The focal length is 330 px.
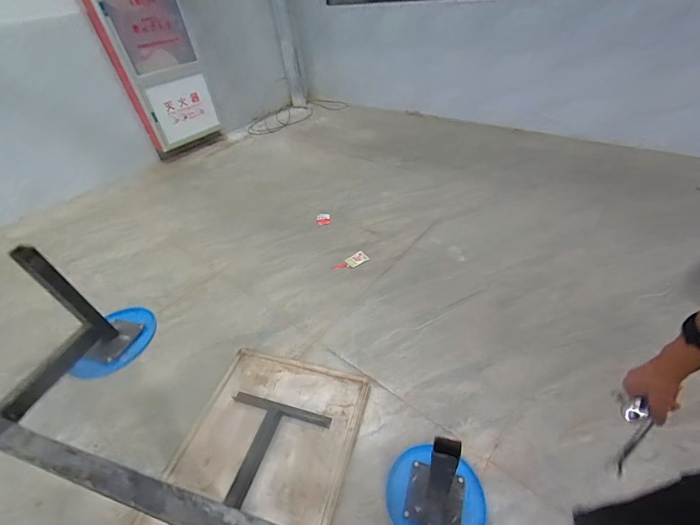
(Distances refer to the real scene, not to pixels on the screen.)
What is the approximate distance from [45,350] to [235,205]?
130.4 cm

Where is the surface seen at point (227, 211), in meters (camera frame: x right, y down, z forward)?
(-0.854, -0.359, 2.326)

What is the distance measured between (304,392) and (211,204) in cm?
162.4

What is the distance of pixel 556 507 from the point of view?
983mm

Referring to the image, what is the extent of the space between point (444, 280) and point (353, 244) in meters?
0.564

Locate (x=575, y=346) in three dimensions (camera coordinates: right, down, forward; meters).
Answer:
(0.943, 0.353, 1.396)

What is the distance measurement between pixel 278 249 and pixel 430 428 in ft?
4.196

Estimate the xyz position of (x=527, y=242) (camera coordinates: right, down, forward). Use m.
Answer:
(1.014, -0.114, 1.904)

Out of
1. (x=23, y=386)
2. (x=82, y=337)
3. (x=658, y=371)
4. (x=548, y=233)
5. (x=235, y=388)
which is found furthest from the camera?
(x=548, y=233)

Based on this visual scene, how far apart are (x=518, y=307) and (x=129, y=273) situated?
85.76 inches

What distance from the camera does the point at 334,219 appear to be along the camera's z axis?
2225mm

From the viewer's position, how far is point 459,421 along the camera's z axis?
3.968 feet

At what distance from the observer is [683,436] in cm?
111.4

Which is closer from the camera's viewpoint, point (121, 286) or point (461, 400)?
point (461, 400)

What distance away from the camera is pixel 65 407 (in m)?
1.329

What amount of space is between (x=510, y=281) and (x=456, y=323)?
399mm

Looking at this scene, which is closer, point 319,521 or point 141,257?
point 319,521

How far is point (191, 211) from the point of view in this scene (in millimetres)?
2387

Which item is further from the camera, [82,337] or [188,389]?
[188,389]

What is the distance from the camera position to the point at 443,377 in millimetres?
1345

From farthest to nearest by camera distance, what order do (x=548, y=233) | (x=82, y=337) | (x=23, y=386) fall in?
(x=548, y=233)
(x=82, y=337)
(x=23, y=386)

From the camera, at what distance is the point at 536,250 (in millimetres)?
1855

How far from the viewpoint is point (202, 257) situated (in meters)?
2.061
